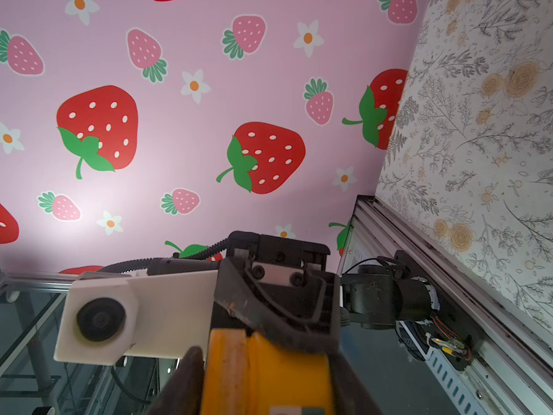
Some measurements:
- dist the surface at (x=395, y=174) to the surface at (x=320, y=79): 10.0 inches
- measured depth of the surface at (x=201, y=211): 27.0 inches
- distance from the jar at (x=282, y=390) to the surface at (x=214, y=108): 23.6 inches
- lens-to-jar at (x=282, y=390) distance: 2.8 inches
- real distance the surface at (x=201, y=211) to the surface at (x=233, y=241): 21.7 inches
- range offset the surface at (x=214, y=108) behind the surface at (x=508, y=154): 9.4 inches
